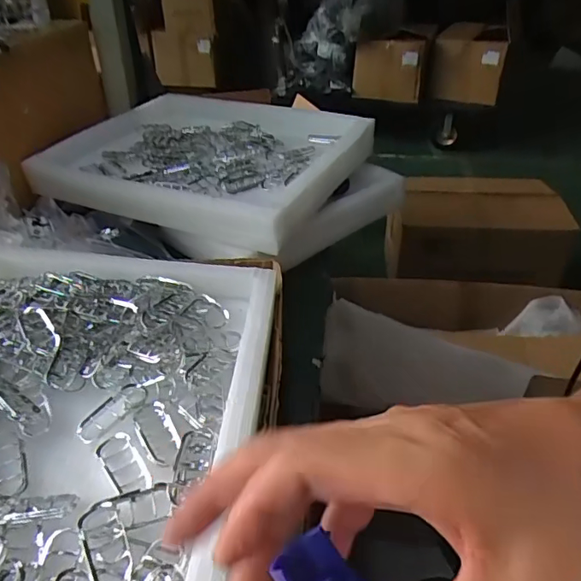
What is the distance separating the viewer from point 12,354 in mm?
376

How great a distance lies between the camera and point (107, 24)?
75.8cm

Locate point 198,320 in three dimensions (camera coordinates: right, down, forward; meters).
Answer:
(-0.078, 0.026, 0.433)

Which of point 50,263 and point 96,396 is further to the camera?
point 50,263

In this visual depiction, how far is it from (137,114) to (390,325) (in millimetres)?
594

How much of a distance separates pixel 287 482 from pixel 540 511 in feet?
0.27

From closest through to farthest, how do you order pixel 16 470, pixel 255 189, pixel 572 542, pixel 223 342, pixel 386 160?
pixel 572 542
pixel 16 470
pixel 223 342
pixel 255 189
pixel 386 160

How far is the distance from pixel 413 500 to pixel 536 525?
1.55 inches

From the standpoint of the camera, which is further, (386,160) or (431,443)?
(386,160)

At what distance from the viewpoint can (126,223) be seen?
1.962 feet

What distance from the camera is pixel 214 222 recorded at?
0.52 metres

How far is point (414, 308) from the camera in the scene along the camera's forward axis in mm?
1193

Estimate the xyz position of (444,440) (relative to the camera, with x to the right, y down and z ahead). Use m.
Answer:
(0.050, 0.049, 0.166)

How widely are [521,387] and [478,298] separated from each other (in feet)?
0.99

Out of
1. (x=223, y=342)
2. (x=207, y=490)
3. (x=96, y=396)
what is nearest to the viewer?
(x=207, y=490)

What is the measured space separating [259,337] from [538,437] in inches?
9.53

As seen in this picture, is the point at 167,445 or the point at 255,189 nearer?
the point at 167,445

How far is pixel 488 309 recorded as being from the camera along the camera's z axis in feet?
3.89

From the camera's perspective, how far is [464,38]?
7.820ft

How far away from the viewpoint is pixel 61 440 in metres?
0.33

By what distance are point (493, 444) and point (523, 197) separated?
65.67 inches

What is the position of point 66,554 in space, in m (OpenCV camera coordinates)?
(-0.115, 0.136, 0.263)

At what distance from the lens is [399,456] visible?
0.546 ft
